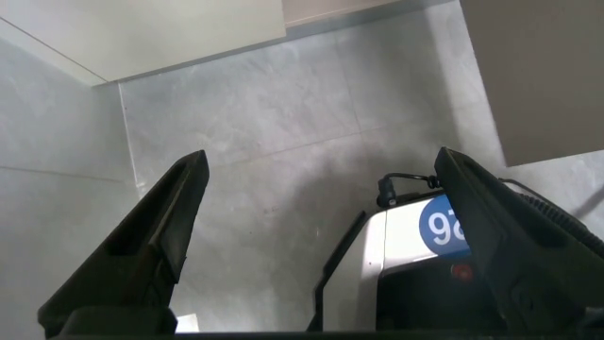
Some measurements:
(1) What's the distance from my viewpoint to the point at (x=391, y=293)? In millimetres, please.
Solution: 483 mm.
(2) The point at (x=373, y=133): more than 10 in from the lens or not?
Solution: Yes.
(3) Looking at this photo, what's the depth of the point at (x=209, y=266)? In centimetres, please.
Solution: 73 cm.
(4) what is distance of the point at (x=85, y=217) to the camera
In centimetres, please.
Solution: 57 cm.
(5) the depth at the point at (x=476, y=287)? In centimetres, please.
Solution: 47 cm.
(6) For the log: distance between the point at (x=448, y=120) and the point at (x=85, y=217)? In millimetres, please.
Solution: 821 mm.
